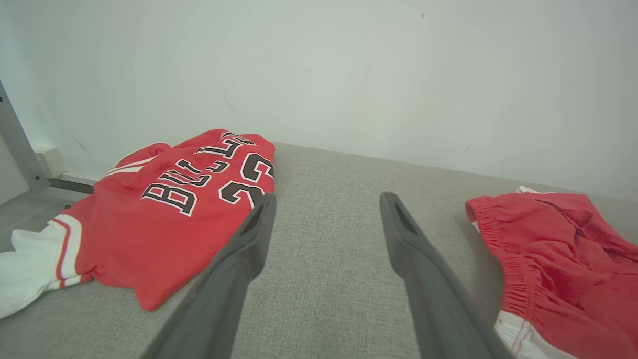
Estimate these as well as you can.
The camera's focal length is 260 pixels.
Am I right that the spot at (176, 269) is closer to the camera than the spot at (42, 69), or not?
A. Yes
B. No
A
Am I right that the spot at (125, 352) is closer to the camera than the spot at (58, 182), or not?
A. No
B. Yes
B
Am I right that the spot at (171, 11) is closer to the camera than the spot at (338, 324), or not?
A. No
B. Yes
A
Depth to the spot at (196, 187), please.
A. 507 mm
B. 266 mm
B
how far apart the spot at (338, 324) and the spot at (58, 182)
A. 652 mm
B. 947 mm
B
